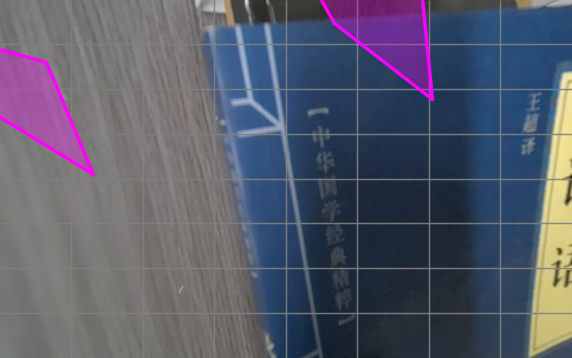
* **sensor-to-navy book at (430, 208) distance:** 8.6 cm
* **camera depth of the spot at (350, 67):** 7.3 cm
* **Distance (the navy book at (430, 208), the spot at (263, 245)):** 4.6 cm
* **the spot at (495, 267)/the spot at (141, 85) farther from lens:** the spot at (141, 85)
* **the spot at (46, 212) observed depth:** 13.1 cm
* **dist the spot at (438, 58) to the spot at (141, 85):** 11.0 cm
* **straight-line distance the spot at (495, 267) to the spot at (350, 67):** 7.5 cm
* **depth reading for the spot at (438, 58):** 8.0 cm
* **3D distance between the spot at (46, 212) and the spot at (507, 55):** 15.3 cm
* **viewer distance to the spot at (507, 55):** 8.5 cm
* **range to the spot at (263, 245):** 7.0 cm
